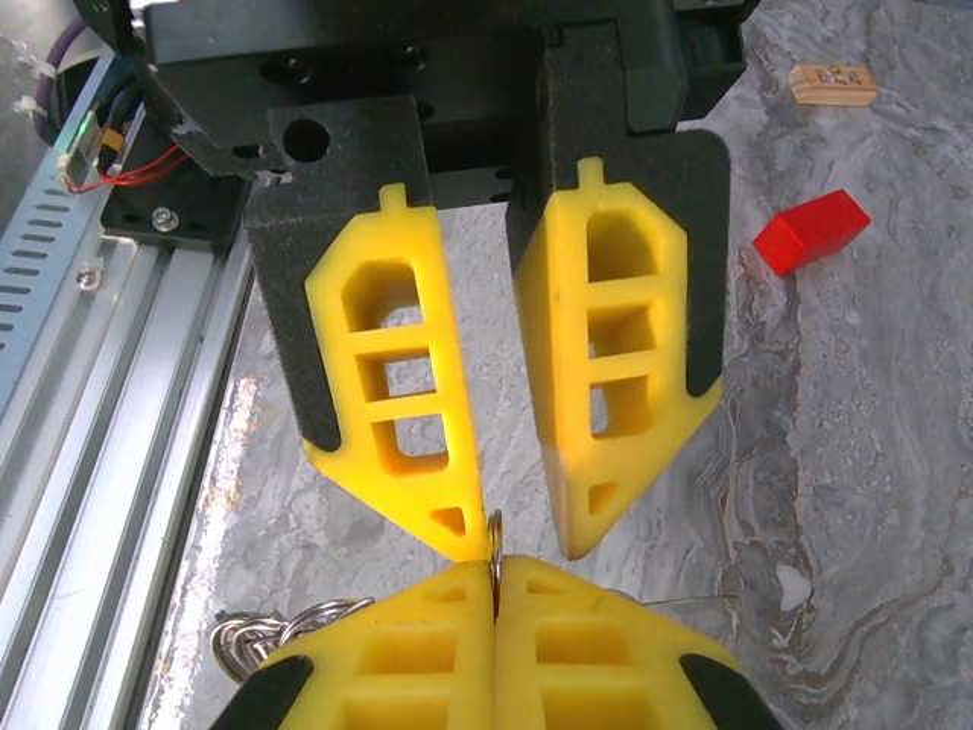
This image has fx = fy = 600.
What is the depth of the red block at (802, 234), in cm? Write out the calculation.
Physical span ≈ 6.7 cm
Edge pixels: (760, 252), (861, 210)
Apparent span = √((861 - 760)² + (252 - 210)²) = 109 px
Depth = focal length × physical span / apparent span = 600 × 6.7 / 109 = 36.9 cm
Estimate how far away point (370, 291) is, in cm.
9.2
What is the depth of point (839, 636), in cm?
28.6
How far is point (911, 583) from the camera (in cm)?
30.2
